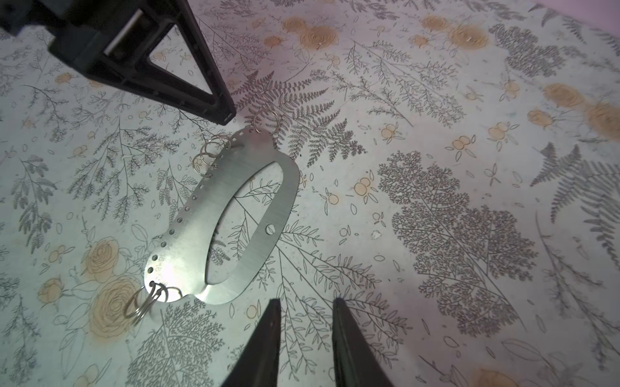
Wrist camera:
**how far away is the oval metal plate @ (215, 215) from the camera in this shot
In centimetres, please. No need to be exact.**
18 cm

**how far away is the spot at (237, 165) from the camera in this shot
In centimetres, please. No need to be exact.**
20 cm

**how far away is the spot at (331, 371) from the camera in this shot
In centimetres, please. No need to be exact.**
13 cm

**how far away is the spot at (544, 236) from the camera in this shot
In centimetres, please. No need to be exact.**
15 cm

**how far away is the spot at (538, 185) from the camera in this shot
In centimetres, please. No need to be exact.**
17 cm

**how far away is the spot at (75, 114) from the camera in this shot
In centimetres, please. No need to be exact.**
24 cm

